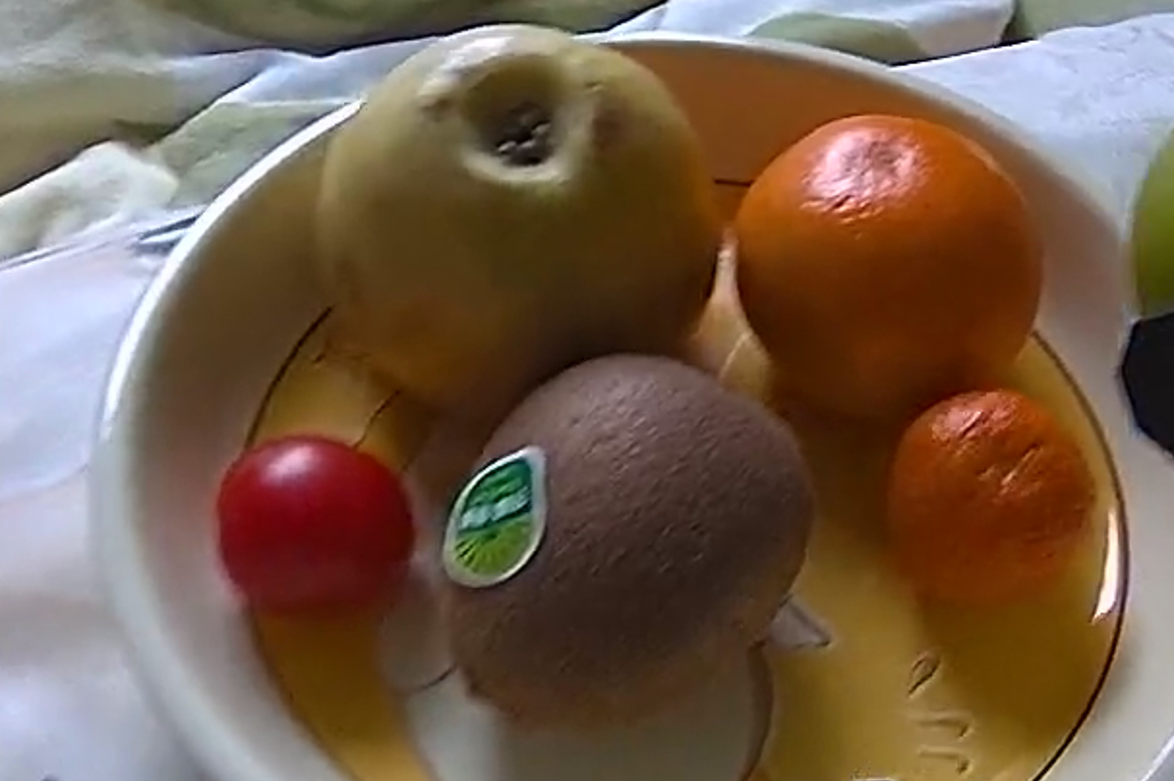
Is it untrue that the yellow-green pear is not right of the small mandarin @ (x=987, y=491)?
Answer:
no
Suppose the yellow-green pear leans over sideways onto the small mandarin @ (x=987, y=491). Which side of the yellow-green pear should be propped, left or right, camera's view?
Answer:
right
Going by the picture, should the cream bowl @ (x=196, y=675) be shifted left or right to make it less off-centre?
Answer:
right
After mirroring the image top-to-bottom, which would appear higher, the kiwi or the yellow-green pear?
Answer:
the kiwi
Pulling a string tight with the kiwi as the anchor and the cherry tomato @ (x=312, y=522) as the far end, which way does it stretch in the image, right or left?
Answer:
left
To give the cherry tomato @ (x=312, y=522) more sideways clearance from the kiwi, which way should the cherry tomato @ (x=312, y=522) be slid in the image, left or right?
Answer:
left
